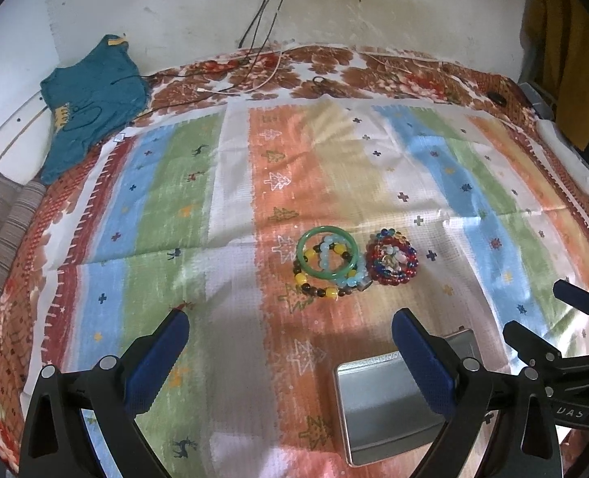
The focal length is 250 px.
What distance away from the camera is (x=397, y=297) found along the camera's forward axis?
10.95 inches

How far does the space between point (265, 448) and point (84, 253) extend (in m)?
0.39

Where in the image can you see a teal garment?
(90, 99)

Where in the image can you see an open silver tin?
[384,409]

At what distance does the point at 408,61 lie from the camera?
68.2 centimetres

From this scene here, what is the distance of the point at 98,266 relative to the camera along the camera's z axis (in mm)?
293

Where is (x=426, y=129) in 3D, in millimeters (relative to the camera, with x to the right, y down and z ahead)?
(315, -263, 499)

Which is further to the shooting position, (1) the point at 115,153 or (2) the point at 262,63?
(2) the point at 262,63

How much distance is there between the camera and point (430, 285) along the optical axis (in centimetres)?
28.1

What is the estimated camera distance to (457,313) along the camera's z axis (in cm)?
25.1

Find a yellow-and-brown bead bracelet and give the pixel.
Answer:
(307, 285)

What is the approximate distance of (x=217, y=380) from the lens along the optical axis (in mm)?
215

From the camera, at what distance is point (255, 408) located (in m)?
0.20

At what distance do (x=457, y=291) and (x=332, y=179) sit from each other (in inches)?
9.89

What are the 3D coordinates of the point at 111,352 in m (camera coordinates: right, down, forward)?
(-0.225, 0.140, 0.225)

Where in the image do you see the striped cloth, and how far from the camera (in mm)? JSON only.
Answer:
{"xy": [225, 217], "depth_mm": 346}

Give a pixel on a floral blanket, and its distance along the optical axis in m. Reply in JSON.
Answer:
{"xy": [327, 67], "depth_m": 0.661}

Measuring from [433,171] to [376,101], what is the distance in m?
0.30

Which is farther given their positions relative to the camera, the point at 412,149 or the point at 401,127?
the point at 401,127

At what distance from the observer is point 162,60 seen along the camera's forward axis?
66.6cm

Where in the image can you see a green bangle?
[305,254]

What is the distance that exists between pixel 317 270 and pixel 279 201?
0.419 feet

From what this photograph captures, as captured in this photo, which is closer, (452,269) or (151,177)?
(452,269)
